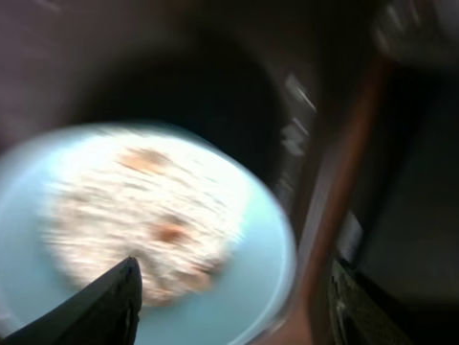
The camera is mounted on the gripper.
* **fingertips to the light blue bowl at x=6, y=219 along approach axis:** 2.0 in.
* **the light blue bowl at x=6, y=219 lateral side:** Left.
